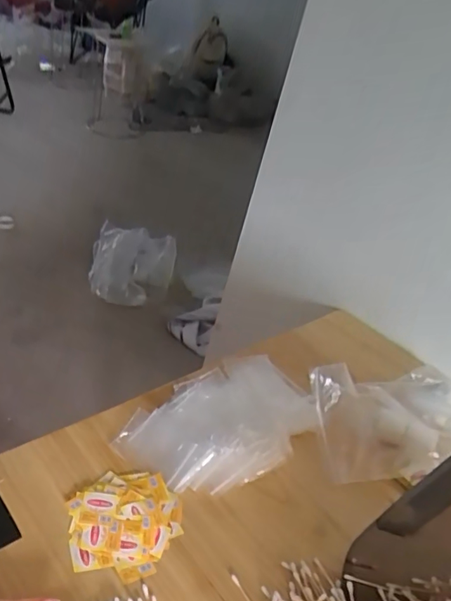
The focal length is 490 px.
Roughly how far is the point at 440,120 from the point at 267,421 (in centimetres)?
39.9

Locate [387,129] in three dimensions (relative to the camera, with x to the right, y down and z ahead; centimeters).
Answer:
(18.8, -19.2, 76.6)

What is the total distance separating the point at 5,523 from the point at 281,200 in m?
0.653

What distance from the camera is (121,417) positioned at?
60.5cm

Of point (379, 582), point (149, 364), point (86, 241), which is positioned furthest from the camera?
point (86, 241)

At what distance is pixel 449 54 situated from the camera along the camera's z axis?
0.658 metres

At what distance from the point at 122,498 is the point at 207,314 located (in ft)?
3.756

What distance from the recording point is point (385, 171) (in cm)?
81.3

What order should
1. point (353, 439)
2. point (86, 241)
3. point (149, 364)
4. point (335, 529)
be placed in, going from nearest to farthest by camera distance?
point (335, 529), point (353, 439), point (149, 364), point (86, 241)

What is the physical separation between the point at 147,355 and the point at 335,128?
0.905 meters

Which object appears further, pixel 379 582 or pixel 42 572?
pixel 379 582

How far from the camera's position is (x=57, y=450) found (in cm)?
55.7

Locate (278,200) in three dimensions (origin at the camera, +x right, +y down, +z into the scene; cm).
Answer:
(7.2, -14.0, 89.3)

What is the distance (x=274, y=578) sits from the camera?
47.5 cm

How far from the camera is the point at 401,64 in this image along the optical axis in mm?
695

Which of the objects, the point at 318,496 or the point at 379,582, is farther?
the point at 318,496

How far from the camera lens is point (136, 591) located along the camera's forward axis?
0.423 metres

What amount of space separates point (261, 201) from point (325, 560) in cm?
58.5

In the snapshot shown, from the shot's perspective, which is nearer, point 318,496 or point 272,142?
point 318,496

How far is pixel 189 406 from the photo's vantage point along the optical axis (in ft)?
2.036

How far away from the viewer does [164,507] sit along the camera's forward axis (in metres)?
0.518

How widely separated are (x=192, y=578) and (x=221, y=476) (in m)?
0.129

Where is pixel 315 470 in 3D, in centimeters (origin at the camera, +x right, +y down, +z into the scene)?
(11.2, 21.1, 60.7)
